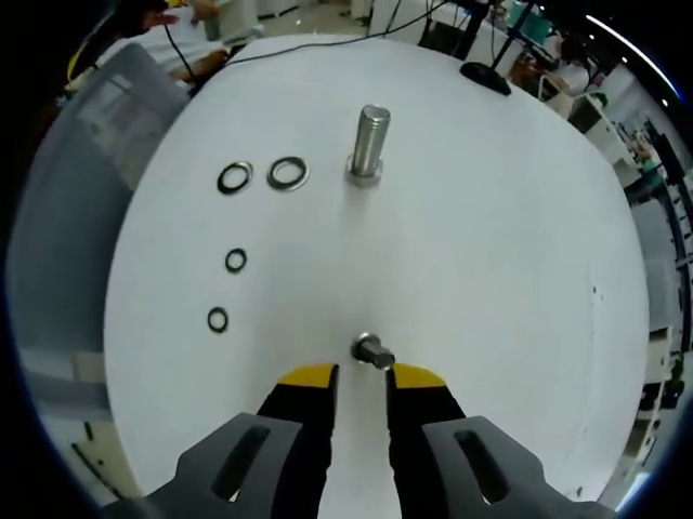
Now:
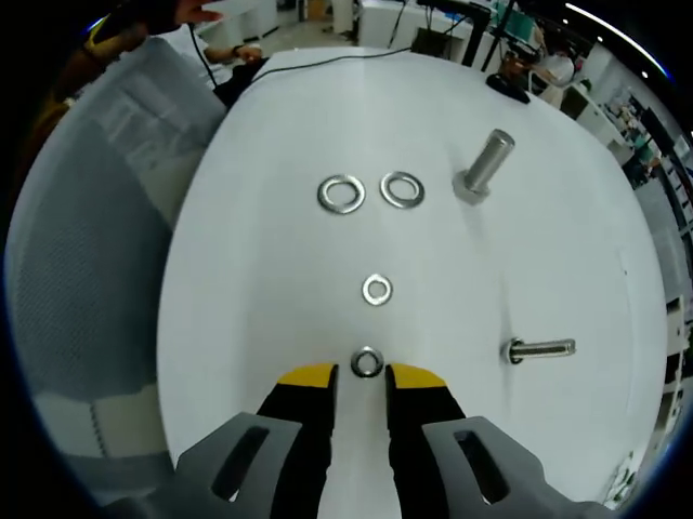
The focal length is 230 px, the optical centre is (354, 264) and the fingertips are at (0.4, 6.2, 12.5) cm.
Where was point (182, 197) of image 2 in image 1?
[137, 180]
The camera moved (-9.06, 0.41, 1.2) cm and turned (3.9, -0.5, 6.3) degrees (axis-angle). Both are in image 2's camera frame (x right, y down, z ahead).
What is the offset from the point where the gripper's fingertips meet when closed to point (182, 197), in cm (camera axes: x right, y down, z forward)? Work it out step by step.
Same point in image 1: (137, 180)
Lens distortion: too large to triangulate
Estimated depth ≈ 17.9 cm
Right of the camera ≈ -17.5 cm
Down from the camera ≈ -6.8 cm
From the fingertips = (right, down, depth) - fingertips = (-17.5, -6.8, 17.9) - (0.4, 6.2, 12.5) = (-17.9, -13.0, 5.4) cm
Between the fingers? no
